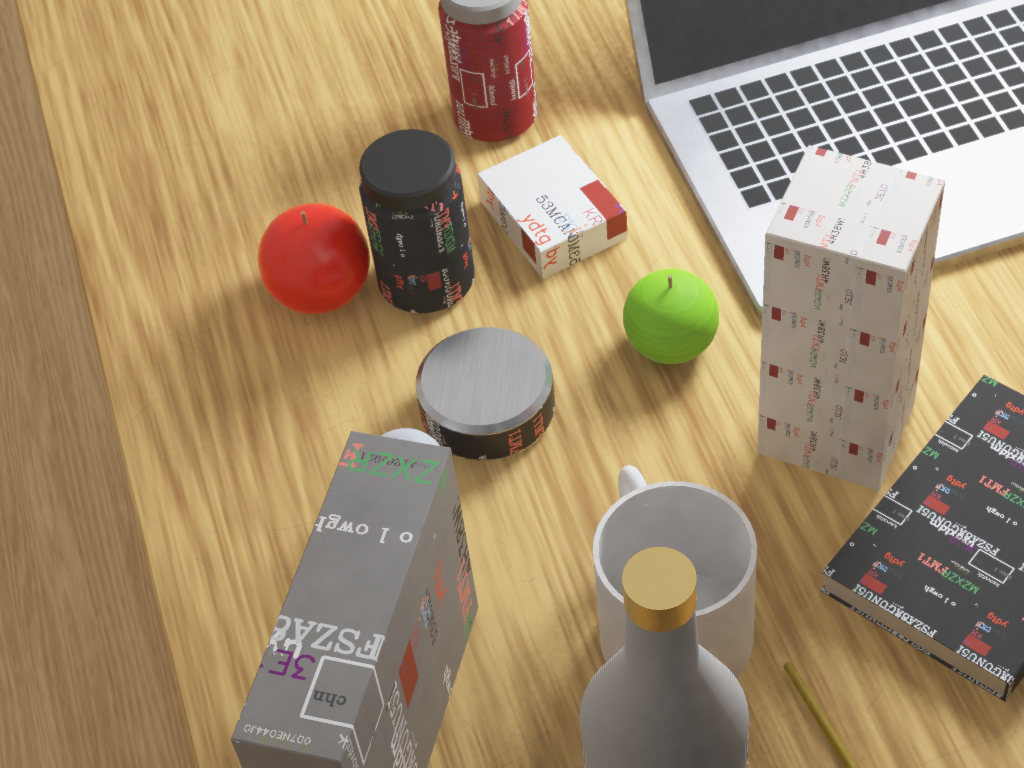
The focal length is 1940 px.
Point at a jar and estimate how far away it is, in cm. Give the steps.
Position in the image: (416, 220)
Opposite edges: (399, 130), (435, 311)
Apparent size = √((435 − 399)² + (311 − 130)²) = 185 px
True size ≈ 12.3 cm
Depth = focal length × true size ÷ apparent size = 1940 × 12.3 ÷ 185 = 129.0 cm
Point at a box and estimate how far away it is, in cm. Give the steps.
Position in the image: (552, 206)
Opposite edges: (511, 239), (592, 173)
Apparent size = √((592 − 511)² + (239 − 173)²) = 104 px
True size ≈ 7.1 cm
Depth = focal length × true size ÷ apparent size = 1940 × 7.1 ÷ 104 = 132.4 cm
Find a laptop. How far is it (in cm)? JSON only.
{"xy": [839, 96], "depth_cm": 135.4}
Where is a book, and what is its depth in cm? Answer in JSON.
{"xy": [950, 546], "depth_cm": 111.0}
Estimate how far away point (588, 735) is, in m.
0.864
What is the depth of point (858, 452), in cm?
114.1
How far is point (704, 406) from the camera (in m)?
1.211
